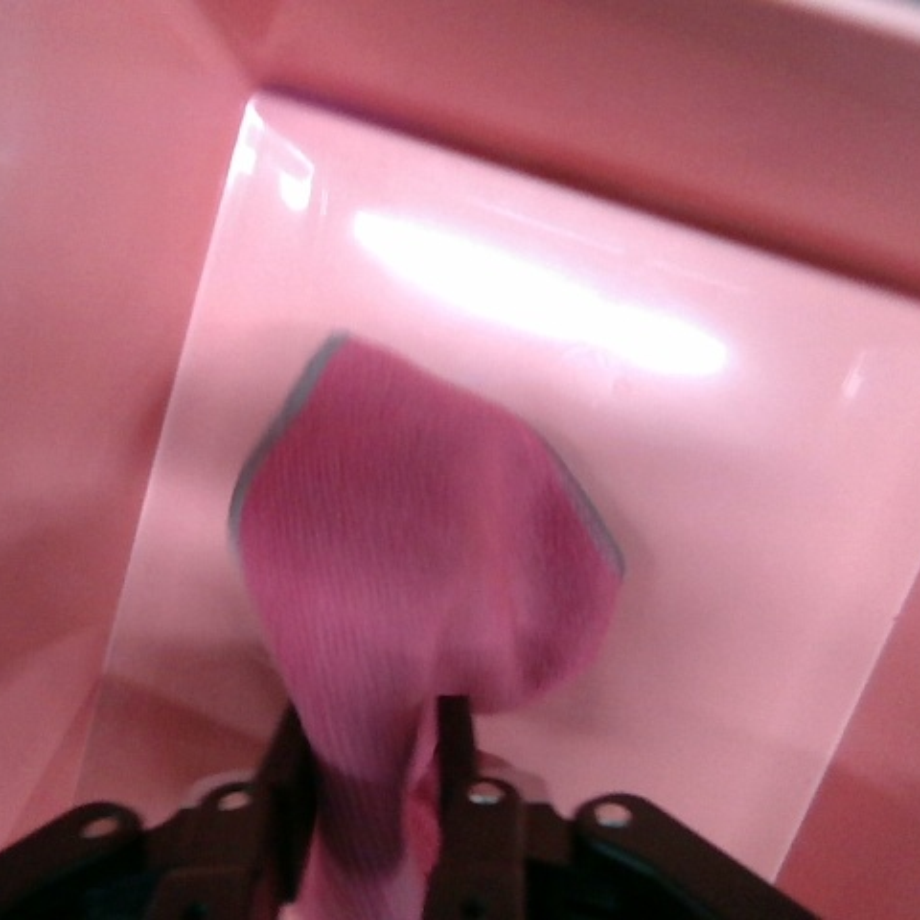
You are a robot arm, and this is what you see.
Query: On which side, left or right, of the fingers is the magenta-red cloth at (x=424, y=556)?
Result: For the magenta-red cloth at (x=424, y=556), it's right.
